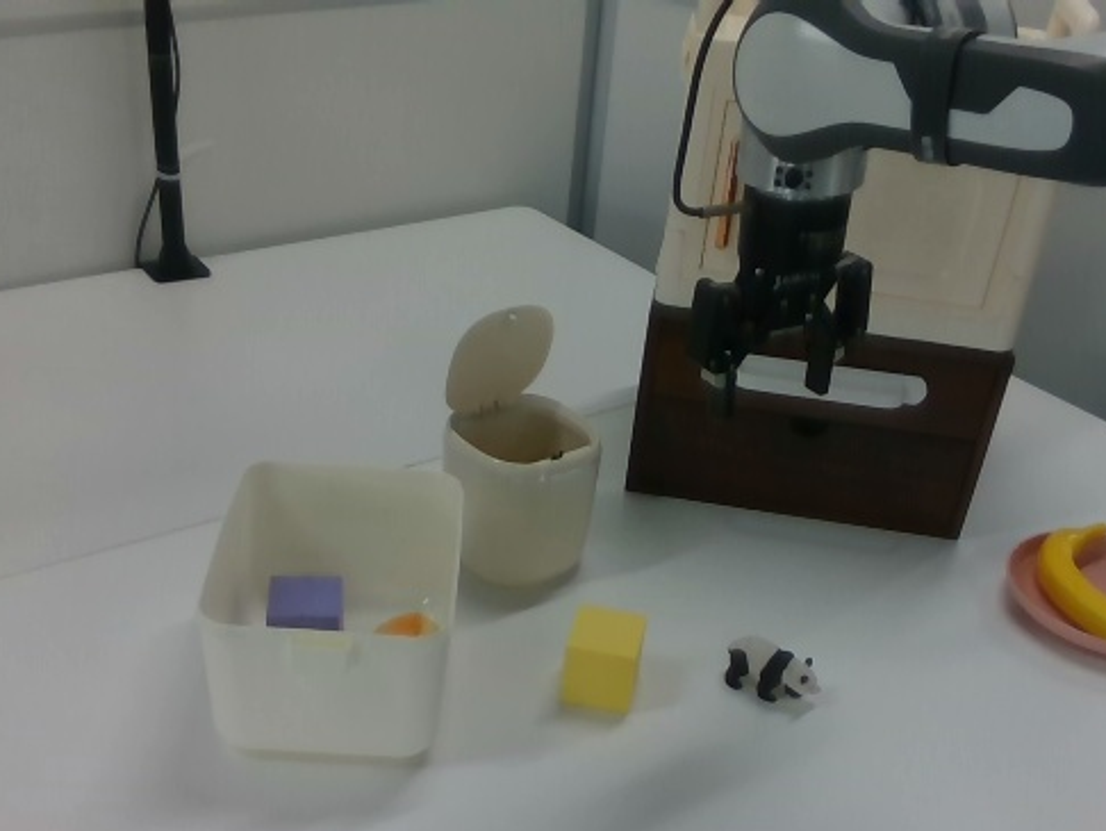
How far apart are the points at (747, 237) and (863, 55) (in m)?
0.23
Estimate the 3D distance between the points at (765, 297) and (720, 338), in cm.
4.4
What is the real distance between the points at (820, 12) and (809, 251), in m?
0.21
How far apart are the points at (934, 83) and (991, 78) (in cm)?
3.1
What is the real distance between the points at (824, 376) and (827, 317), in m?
0.06
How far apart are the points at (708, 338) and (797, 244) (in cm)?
8.7
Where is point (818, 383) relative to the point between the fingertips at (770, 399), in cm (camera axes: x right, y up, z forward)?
3.8, 1.3, 1.3
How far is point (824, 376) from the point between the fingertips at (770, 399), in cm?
4.5
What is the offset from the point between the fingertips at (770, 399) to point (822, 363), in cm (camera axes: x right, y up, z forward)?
4.0, 2.8, 0.2
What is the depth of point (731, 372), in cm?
99.5
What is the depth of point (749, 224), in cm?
95.6
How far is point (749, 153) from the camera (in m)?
0.93
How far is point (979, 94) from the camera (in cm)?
69.2
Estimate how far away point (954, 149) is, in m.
0.71
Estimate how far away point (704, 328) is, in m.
0.97
